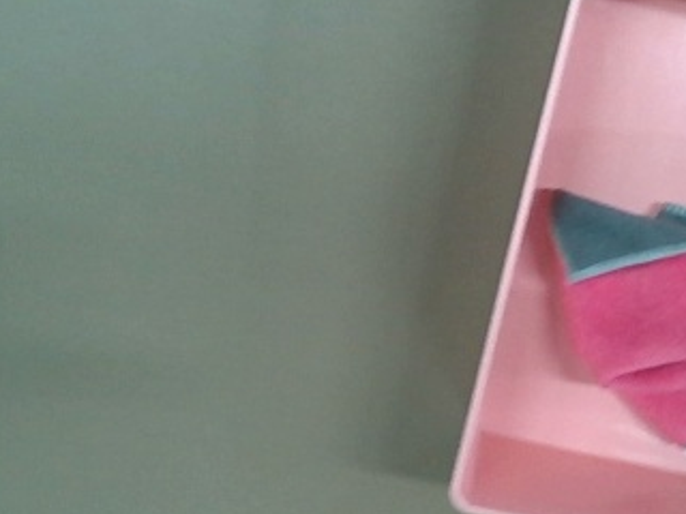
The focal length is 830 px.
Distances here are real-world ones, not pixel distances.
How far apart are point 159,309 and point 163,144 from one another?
0.106 m

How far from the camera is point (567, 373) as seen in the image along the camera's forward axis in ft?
1.755

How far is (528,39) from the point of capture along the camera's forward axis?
1.644 ft

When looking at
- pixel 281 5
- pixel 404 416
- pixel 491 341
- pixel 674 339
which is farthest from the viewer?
pixel 404 416

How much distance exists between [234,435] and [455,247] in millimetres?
200

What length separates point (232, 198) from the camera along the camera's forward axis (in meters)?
0.546

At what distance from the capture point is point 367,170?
530 mm

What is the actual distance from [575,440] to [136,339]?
303 millimetres

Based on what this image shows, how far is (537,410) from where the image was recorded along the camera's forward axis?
54.3cm

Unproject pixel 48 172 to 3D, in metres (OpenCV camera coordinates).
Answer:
(-0.182, -0.051, 0.560)

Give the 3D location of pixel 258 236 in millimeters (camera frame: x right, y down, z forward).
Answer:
(-52, -12, 548)

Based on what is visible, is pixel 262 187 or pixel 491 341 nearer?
pixel 491 341

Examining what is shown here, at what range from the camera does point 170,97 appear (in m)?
0.539

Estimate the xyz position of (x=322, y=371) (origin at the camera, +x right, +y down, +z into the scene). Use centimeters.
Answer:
(-1.3, 7.7, 55.9)

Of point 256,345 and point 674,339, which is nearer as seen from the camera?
point 674,339

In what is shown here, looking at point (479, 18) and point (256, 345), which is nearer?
point (479, 18)

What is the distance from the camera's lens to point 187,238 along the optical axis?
55.5cm

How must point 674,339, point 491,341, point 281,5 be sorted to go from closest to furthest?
1. point 491,341
2. point 674,339
3. point 281,5

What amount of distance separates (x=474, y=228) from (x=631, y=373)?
135 mm

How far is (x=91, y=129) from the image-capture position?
551 mm

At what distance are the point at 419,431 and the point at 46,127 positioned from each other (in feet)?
0.997

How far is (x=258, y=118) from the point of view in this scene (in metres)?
0.534

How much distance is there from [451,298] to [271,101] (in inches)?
6.48
